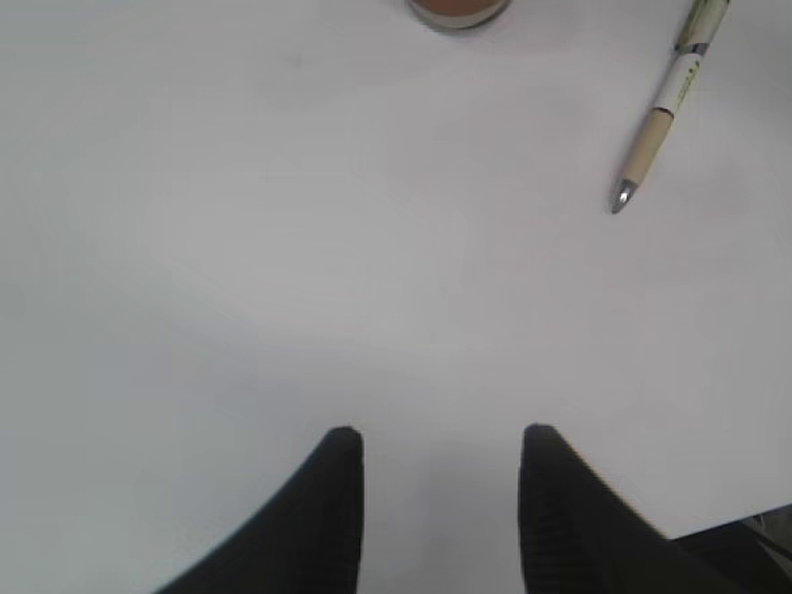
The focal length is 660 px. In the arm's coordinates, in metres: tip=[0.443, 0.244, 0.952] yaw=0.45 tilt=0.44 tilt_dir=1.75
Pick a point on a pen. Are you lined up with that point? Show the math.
Pen: at (652, 140)
Going straight down, the gripper lands at: (386, 391)
Offset right in the image ≈ 0.127 m
Offset up in the image ≈ 0.121 m
Image right, in the arm's axes = (cos(yaw), sin(yaw)) = (cos(0.45), sin(0.45)) = (0.900, 0.435)
Image up, in the arm's axes = (-sin(yaw), cos(yaw)) = (-0.435, 0.900)
Move = offset right * image right + offset up * image up = 0.127 * (0.900, 0.435) + 0.121 * (-0.435, 0.900) = (0.062, 0.164) m
New position = tip + move = (0.443, 0.244) + (0.062, 0.164) = (0.505, 0.408) m
Length of the move = sqrt(0.062^2 + 0.164^2) = 0.175 m
Lined up (within 0.02 m)? 0.175 >= 0.02, so no
